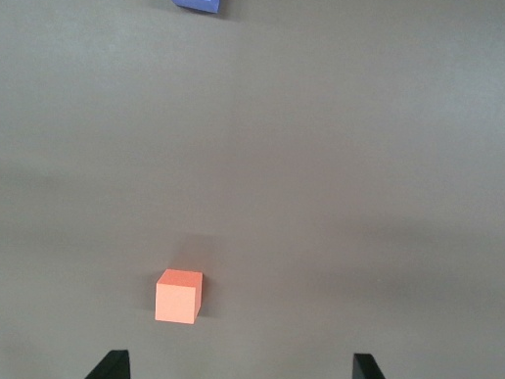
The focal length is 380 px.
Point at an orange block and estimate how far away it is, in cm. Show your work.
Position in the image: (179, 288)
Endpoints: (175, 321), (181, 270)
Size in pixels = √((181 − 175)² + (321 − 270)²) = 51 px
Physical size ≈ 8.1 cm
Depth = focal length × physical size ÷ size in pixels = 380 × 8.1 ÷ 51 = 60.4 cm
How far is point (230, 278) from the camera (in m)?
0.633
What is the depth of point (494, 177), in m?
0.584
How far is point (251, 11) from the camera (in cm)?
52.0
